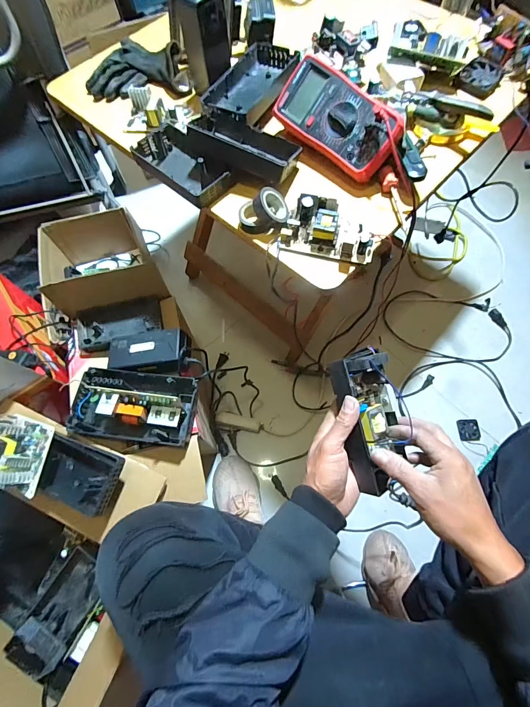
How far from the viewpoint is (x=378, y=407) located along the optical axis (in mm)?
419

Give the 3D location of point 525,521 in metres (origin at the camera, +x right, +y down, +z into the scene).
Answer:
(0.322, 0.207, 0.412)

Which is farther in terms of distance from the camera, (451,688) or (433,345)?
(433,345)

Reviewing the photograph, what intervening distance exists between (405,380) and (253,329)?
458mm

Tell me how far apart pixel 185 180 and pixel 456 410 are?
0.865m

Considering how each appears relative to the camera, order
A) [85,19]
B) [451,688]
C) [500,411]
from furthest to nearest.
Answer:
1. [85,19]
2. [500,411]
3. [451,688]

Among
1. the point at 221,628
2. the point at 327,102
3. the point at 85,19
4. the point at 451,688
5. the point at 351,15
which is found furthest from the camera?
the point at 85,19

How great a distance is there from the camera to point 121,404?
58.8 cm

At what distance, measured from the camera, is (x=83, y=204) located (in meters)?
1.090

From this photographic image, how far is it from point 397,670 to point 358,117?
0.651 m

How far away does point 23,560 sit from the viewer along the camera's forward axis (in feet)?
2.449

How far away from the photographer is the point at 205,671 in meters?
0.277

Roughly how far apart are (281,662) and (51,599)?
528 millimetres

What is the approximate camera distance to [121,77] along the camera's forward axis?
57.2cm

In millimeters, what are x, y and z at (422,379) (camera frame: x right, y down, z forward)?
(440, 73, 928)

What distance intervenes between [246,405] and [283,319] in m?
0.262

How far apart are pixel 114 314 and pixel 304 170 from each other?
0.494m

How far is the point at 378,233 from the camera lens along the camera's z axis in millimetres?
445

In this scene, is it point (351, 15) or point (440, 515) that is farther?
point (351, 15)

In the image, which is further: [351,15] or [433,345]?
[433,345]

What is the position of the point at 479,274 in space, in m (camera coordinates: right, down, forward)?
(0.684, -0.251, 1.062)

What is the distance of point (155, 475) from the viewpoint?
581mm

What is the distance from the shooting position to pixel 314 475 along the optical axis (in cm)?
37.8
